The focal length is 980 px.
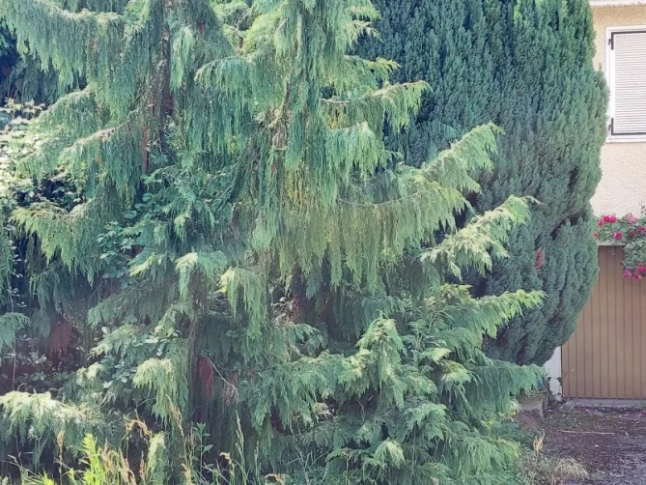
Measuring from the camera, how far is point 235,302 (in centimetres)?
535

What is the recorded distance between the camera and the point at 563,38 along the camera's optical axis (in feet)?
28.3

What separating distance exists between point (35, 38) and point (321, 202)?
190 cm

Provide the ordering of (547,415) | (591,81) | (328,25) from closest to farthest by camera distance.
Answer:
(328,25), (591,81), (547,415)

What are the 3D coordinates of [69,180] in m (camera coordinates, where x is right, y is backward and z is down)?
(-1.66, -6.47, -0.41)

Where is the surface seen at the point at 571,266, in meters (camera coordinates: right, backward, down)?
(2.29, -8.98, 0.22)

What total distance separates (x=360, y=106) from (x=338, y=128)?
14.2 inches

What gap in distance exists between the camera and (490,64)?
854cm

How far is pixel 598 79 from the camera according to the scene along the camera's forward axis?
8.94m

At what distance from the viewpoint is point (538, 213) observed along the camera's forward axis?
8778mm

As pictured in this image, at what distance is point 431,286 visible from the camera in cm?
627

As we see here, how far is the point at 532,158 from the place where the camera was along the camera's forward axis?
862 centimetres

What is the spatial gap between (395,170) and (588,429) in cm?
536

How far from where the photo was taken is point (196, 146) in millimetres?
5851

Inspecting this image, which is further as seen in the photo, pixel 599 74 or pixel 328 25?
pixel 599 74

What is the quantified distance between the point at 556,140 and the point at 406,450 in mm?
4078

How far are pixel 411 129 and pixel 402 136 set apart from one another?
0.37ft

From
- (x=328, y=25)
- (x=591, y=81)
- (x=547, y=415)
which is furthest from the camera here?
(x=547, y=415)

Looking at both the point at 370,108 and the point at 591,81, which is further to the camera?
the point at 591,81

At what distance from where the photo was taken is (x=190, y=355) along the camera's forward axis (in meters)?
5.67

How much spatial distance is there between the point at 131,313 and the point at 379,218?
5.12ft

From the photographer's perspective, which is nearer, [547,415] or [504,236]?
[504,236]

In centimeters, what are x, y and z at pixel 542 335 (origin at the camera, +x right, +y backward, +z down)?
(202, -895, 86)
